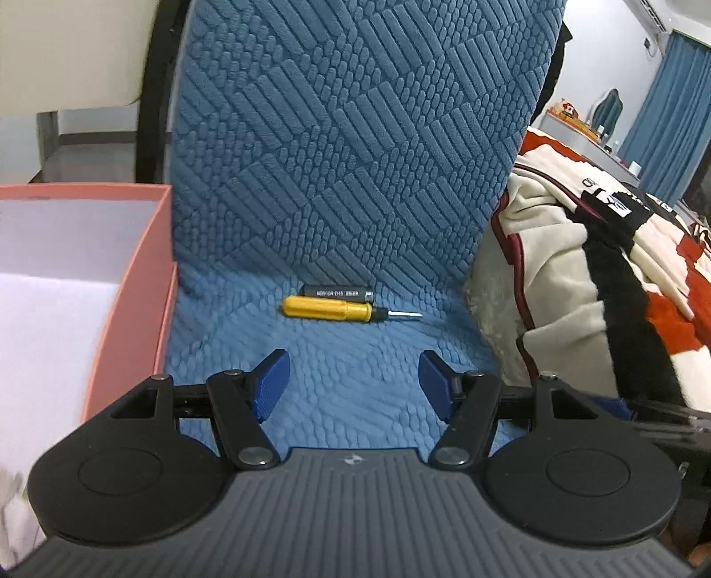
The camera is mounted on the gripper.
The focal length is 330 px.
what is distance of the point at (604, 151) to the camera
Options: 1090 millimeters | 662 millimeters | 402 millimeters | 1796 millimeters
1796 millimeters
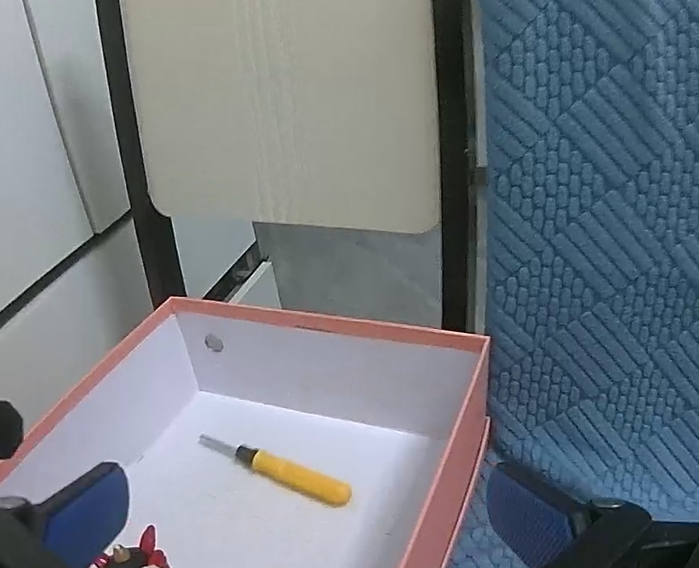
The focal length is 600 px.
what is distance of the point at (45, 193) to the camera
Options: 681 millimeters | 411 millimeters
681 millimeters
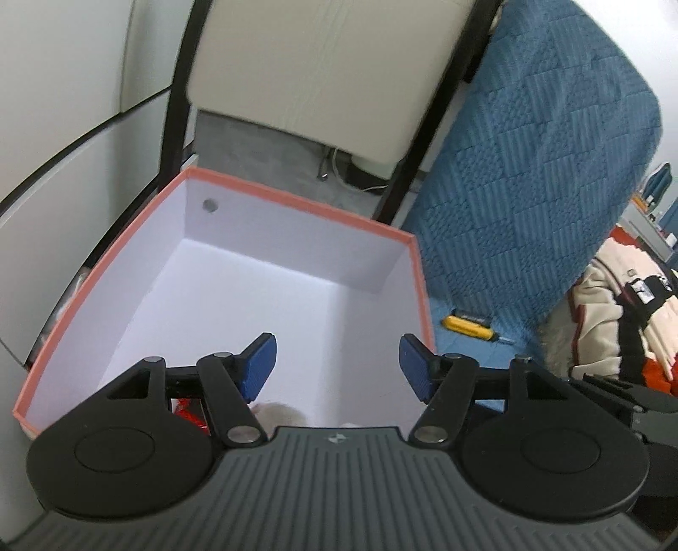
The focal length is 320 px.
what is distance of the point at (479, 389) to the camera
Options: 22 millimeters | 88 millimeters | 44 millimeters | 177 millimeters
88 millimeters
